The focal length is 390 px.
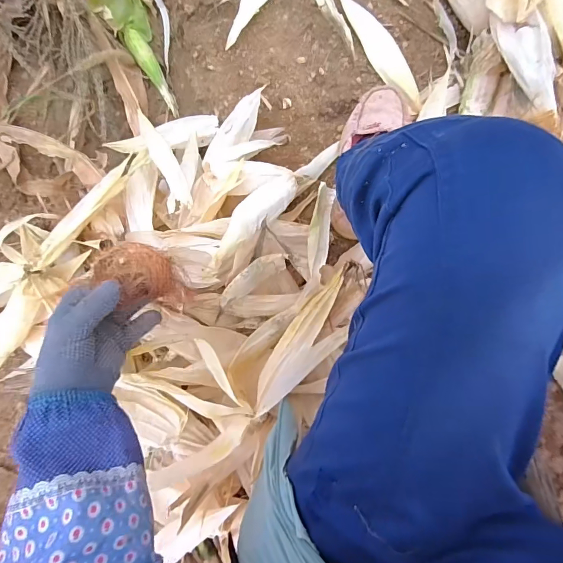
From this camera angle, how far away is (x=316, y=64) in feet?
2.098

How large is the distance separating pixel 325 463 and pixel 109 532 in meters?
0.165

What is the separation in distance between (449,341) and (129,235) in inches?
20.91

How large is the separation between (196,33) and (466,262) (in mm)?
721

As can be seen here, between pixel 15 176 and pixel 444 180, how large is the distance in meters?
0.872

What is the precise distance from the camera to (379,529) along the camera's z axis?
26.5cm

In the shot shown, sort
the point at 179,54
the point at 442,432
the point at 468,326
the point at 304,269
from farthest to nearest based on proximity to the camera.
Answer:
the point at 179,54
the point at 304,269
the point at 442,432
the point at 468,326

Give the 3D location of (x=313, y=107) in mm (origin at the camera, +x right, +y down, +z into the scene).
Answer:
(54, -292, 646)

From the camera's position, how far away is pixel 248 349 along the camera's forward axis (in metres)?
0.551

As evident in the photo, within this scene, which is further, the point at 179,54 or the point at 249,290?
the point at 179,54

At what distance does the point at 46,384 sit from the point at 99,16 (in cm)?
71.4

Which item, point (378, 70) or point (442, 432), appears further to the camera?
point (378, 70)

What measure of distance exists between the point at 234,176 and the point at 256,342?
0.256 metres

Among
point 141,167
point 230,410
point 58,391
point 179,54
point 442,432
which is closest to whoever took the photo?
point 442,432

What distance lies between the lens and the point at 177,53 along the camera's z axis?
75.8cm

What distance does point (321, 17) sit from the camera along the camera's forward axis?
63.0 cm

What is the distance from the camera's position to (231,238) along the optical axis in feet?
1.738

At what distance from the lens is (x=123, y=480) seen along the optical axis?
1.066ft

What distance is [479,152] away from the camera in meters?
0.202

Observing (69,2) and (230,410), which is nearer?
(230,410)

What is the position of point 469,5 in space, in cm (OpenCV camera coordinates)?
(29.9, -44.0, 60.7)

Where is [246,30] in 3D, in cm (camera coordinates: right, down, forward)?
(-6.1, -43.5, 65.5)

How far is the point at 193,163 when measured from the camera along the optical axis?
66.0 cm
